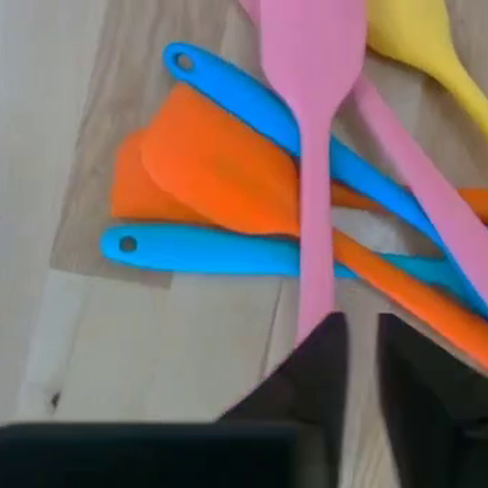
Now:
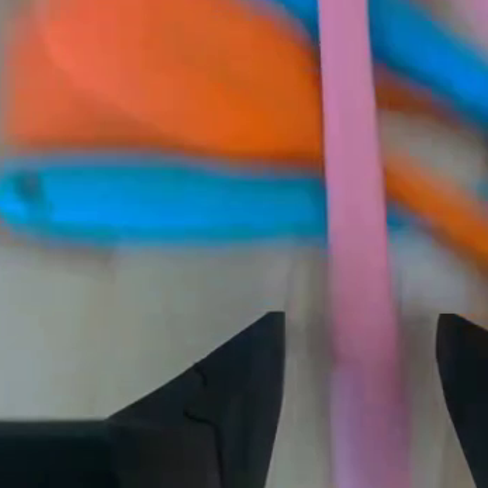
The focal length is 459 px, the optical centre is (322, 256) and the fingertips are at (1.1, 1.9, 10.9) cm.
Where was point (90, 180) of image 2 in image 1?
[162, 238]
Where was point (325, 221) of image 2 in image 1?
[298, 269]
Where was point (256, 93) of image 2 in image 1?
[262, 191]
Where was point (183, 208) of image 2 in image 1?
[216, 258]
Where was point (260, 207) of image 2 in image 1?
[260, 260]
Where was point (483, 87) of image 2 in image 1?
[391, 199]
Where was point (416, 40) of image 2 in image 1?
[357, 162]
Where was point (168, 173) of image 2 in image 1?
[208, 236]
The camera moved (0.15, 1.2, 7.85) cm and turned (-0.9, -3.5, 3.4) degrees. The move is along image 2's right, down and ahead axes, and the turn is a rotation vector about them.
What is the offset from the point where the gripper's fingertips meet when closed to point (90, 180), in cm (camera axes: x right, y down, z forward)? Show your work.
Same point in image 1: (162, 238)
Lens distortion: small
Corrected for the turn = (162, 238) rotated by (0.9, 3.5, -3.4) degrees = (192, 240)
Shift in x = 192 - 90 = 102 px
Pixels from centre = 192 - 322 = -130 px
Depth = (focal length × move right - pixels from centre × move ahead) / shift = (459 × 0.15 - (-130) × 7.85) / 102 = (68.85 - (-1020.5)) / 102 = 1089.35 / 102 = 10.7 cm
Right of the camera = (x - centre x) × depth / focal length = (90 - 322) × 10.7 / 459 = -5.4 cm
Down from the camera = (y - centre y) × depth / focal length = (180 - 256) × 10.7 / 459 = -1.8 cm
From the fingertips = (right, down, depth) - fingertips = (-5.4, -1.8, 10.7) - (1.1, 1.9, 10.9) = (-6.5, -3.7, -0.2) cm
Between the fingers? no
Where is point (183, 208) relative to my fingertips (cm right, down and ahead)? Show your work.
Same point in image 1: (216, 258)
Lens distortion: small
Corrected for the turn = (216, 258) rotated by (0.9, 3.5, -3.4) degrees = (245, 256)
Shift in x = 245 - 183 = 62 px
Pixels from centre = 245 - 322 = -77 px
Depth = (focal length × move right - pixels from centre × move ahead) / shift = (459 × 0.15 - (-77) × 7.85) / 62 = (68.85 - (-604.45)) / 62 = 673.3 / 62 = 10.9 cm
Right of the camera = (x - centre x) × depth / focal length = (183 - 322) × 10.9 / 459 = -3.3 cm
Down from the camera = (y - centre y) × depth / focal length = (208 - 256) × 10.9 / 459 = -1.1 cm
From the fingertips = (right, down, depth) - fingertips = (-3.3, -1.1, 10.9) - (1.1, 1.9, 10.9) = (-4.4, -3.0, 0.0) cm
Between the fingers? no
